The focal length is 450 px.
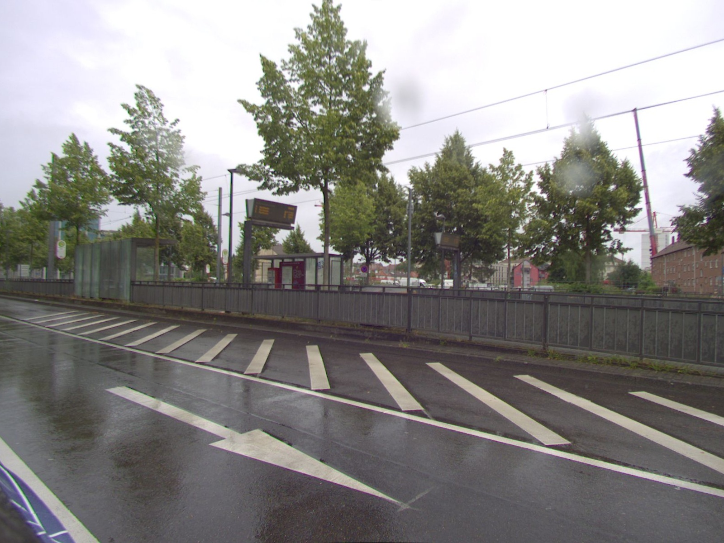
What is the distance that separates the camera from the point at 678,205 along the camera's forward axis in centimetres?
2636

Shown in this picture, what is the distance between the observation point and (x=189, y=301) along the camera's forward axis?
15.7 meters

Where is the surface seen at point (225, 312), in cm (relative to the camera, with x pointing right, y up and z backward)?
(-425, -124, -1424)

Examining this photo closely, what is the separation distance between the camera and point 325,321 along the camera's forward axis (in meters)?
11.1

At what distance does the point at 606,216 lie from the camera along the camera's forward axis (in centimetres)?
2665

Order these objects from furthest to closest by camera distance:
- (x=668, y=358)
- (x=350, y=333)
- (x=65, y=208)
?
(x=65, y=208) → (x=350, y=333) → (x=668, y=358)

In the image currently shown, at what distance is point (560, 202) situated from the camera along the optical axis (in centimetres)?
2793

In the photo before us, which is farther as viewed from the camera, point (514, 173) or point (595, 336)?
point (514, 173)

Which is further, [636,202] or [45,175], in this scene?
[636,202]

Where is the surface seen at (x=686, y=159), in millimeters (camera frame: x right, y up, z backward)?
(19110, 6446, -25856)

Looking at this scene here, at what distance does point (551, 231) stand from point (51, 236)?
32.6 meters

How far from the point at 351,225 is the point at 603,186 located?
15.8m

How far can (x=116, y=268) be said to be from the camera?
67.3 feet

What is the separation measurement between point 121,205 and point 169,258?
5575 cm

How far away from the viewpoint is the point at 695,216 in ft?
82.8

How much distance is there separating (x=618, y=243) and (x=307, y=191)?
23.9 m

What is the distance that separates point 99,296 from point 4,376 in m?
16.0

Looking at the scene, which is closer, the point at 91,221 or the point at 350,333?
the point at 350,333

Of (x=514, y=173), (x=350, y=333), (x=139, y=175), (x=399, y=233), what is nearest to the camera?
(x=350, y=333)

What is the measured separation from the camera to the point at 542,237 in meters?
31.1

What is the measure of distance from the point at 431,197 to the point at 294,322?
80.8 ft

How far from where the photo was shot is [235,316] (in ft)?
45.2

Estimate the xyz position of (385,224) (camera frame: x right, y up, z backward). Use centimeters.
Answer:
(216, 413, -4051)
